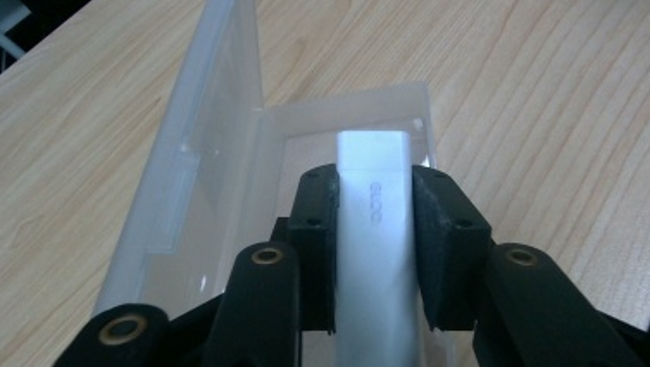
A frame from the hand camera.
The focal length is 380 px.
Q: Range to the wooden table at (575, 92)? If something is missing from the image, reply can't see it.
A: ~147 mm
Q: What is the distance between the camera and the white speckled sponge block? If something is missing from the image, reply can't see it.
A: can't see it
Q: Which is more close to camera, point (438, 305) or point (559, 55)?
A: point (438, 305)
